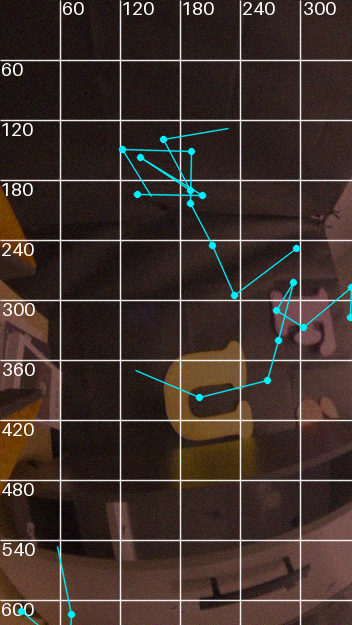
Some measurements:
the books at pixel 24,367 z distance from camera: 59.7 cm.
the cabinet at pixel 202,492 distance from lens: 40.7 cm.
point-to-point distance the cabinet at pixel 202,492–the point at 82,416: 72.3 cm.
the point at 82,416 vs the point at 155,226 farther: The point at 155,226.
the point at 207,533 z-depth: 63.2 cm.
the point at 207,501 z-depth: 66.7 cm.
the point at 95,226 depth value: 115.2 cm.
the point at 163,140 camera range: 79.7 cm.
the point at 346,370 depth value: 115.9 cm.
